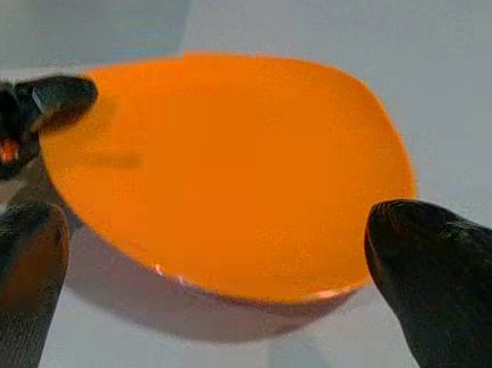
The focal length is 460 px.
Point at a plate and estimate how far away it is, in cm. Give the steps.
Pixel: (218, 174)
Opposite edges: (43, 159), (414, 193)
Apparent size = √((414 - 43)² + (193 - 159)²) = 373 px
Real size ≈ 20.2 cm
Depth = focal length · real size / apparent size = 460 · 20.2 / 373 = 24.9 cm
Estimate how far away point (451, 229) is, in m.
0.08
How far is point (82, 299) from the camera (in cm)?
23.1
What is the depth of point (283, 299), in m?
0.20
